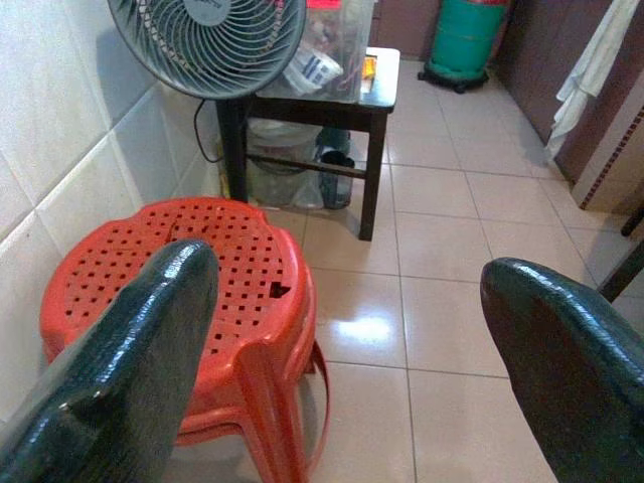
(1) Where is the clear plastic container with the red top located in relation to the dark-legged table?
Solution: The clear plastic container is on top of the dark-legged table.
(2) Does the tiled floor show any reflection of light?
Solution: Yes, a bright patch of light is reflected on the glossy floor tiles.
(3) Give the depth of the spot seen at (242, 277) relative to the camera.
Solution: 47.9 cm
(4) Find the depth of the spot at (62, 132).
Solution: 54.2 cm
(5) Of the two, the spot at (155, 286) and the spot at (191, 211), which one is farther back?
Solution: The spot at (191, 211)
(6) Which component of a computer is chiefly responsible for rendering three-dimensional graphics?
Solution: The graphics processing unit
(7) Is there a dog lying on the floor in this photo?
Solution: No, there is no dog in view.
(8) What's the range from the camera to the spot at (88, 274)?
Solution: 47.6 cm
